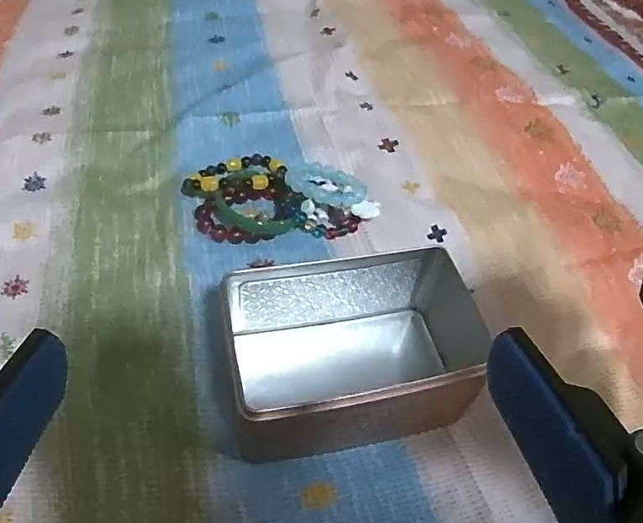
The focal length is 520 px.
(1) what is distance of pixel [425, 133] to the camera
[meters]
Solution: about 0.499 metres
(2) Which has the larger distance to the camera, pixel [294, 287] or pixel [164, 519]?
Solution: pixel [294, 287]
(3) Kindly provide the distance between pixel [164, 519] and pixel [294, 287]. [meters]
Solution: about 0.157 metres
(4) What's the camera depth reading for pixel [207, 212]? [meters]
Solution: about 0.409 metres
(5) How far does pixel [10, 235] lie from the point of view of this shot? [meters]
Solution: about 0.364 metres
(6) Find out if pixel [597, 236] is farther than 0.24 metres from the camera
Answer yes or no.
Solution: yes
(7) From the viewpoint of this shot, is pixel [170, 258] under 0.16 metres away? Answer yes or no.
Solution: no
(8) From pixel [597, 236], how far is pixel [207, 212]? [meters]
Solution: about 0.350 metres
